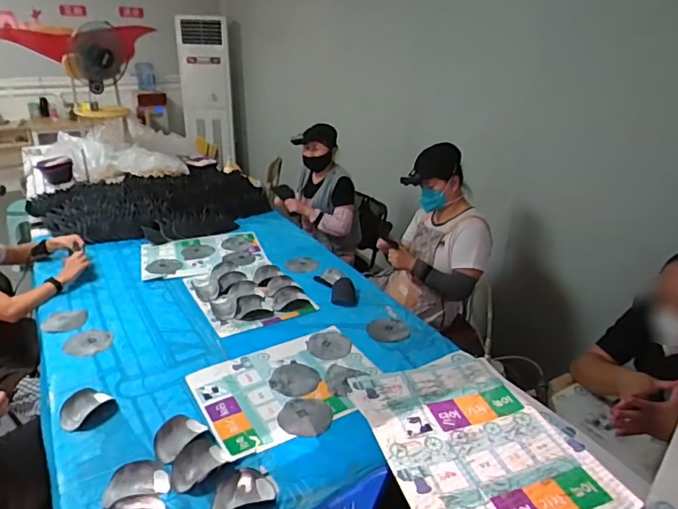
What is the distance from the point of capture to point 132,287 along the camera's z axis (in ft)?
6.65

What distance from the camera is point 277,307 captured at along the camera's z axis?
1898 millimetres

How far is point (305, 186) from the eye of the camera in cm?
275.3

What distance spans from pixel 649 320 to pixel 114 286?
6.335ft

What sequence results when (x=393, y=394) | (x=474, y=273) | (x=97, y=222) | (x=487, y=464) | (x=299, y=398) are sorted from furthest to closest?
(x=97, y=222), (x=474, y=273), (x=299, y=398), (x=393, y=394), (x=487, y=464)

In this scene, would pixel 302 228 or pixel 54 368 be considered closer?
pixel 54 368

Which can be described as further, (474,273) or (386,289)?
(386,289)

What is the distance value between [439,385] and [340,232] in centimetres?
149.2

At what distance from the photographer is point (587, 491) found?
1026 millimetres

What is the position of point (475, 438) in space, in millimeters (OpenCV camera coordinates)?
(311, 420, 1133)

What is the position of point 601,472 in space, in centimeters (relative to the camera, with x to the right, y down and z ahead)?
(58.7, 48.8, 110.9)

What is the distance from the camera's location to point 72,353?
1613 millimetres

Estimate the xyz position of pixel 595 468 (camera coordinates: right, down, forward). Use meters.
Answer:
(0.568, 0.472, 1.098)

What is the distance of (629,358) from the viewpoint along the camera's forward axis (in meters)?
1.51

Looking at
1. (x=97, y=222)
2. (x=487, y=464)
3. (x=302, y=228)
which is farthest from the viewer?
(x=302, y=228)

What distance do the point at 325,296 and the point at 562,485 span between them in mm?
1137

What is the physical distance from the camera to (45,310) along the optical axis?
74.26 inches

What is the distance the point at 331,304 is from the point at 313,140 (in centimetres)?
105.4

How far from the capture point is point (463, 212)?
2134mm

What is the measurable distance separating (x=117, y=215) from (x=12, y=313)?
0.73 m

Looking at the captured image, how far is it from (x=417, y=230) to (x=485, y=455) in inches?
54.29

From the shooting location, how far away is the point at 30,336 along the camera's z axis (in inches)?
75.02
